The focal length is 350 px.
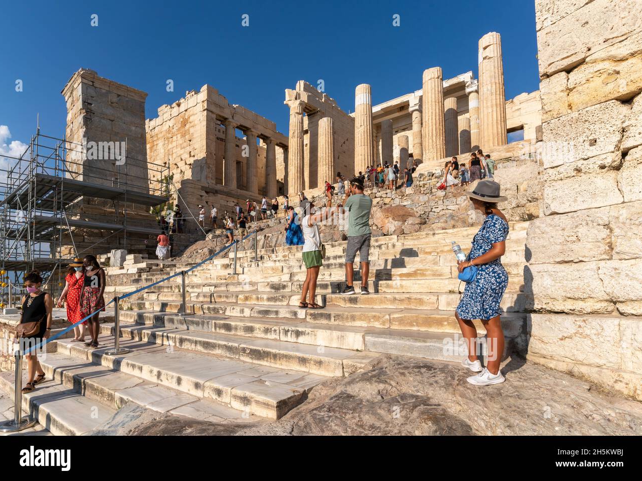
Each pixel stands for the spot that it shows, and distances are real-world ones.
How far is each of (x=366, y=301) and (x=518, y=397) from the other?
8.73ft

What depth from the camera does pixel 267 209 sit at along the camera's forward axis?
70.5 ft

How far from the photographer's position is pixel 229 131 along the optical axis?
25.1 m

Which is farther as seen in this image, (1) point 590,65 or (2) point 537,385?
(1) point 590,65

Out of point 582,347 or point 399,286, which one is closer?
point 582,347

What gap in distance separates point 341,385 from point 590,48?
11.5 ft

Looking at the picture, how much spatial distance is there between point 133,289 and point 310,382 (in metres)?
9.24

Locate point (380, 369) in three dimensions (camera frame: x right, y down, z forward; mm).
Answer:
(491, 1067, 2943)

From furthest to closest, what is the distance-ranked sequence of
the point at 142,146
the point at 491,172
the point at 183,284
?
1. the point at 142,146
2. the point at 491,172
3. the point at 183,284

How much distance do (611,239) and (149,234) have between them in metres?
18.9

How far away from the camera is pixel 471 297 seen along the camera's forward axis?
270 centimetres

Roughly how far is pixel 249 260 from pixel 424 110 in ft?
46.4

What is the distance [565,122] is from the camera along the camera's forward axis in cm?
307

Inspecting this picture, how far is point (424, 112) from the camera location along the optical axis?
1922 cm

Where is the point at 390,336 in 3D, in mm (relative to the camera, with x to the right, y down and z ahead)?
(676, 936, 3460)

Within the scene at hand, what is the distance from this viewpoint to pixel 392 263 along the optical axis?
6.40m

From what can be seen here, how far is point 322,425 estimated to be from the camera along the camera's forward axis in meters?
2.32

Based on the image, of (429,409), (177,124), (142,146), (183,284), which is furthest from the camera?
(177,124)

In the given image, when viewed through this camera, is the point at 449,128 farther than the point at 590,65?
Yes

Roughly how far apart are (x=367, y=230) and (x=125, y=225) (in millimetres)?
14321

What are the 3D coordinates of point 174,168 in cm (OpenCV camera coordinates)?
(-1050, -518, 2555)

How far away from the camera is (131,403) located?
3279mm

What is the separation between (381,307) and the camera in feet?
15.2
